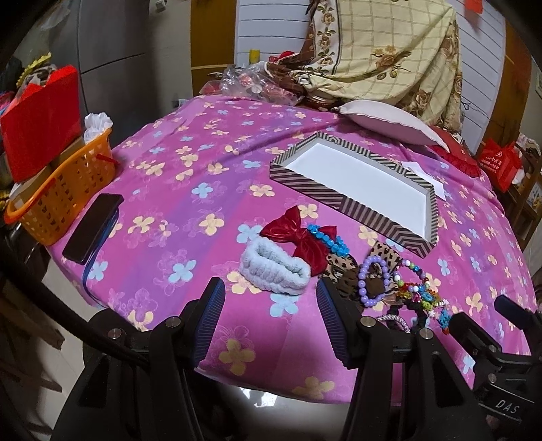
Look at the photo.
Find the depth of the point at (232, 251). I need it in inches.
11 in
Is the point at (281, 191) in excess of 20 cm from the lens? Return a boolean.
True
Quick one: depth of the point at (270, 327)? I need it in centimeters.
22 cm
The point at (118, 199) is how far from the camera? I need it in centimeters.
32 cm
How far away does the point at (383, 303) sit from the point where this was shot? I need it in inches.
9 in
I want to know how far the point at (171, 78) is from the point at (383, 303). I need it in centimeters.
182 cm
